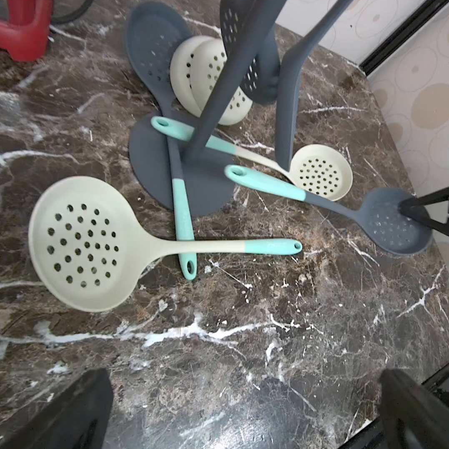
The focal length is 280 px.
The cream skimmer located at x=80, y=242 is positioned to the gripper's left.
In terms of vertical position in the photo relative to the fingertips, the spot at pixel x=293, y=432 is further down.
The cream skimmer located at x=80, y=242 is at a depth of 22.9 centimetres.
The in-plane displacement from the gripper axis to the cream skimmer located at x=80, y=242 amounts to 13.3 centimetres left and 2.9 centimetres down.
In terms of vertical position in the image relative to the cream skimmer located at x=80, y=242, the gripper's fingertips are further down.
